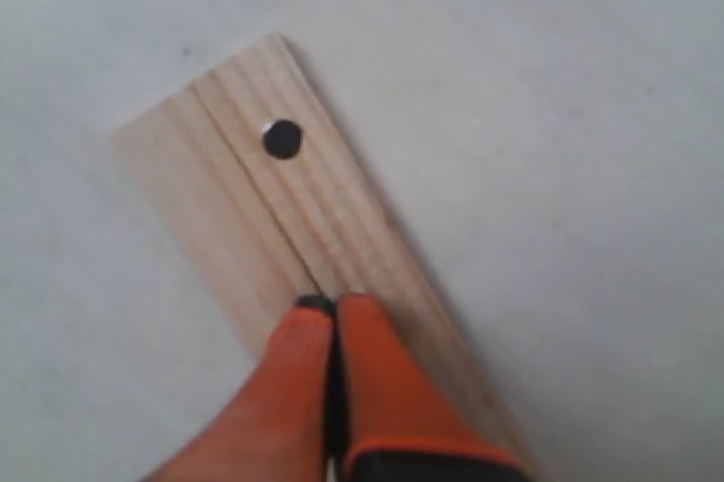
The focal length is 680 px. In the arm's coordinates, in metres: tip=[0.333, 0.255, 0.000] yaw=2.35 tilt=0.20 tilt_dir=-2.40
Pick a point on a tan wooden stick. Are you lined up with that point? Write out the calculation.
Tan wooden stick: at (302, 220)
Going straight down, the gripper lands at: (335, 316)
Error right in the image ≈ -0.006 m
Error up in the image ≈ 0.019 m
Image right, in the arm's axes = (cos(yaw), sin(yaw)) = (cos(2.35), sin(2.35)) = (-0.703, 0.711)
Image up, in the arm's axes = (-sin(yaw), cos(yaw)) = (-0.711, -0.703)
Move = error right · image right + error up · image up = -0.006 · (-0.703, 0.711) + 0.019 · (-0.711, -0.703) = (-0.009, -0.018) m
Target = tip + move = (0.333, 0.255) + (-0.009, -0.018) = (0.324, 0.237) m
Distance to move = √((-0.009)² + (-0.018)²) = 0.02012 m
Lined up (within 0.02 m)? 0.02012 ≥ 0.02, so no
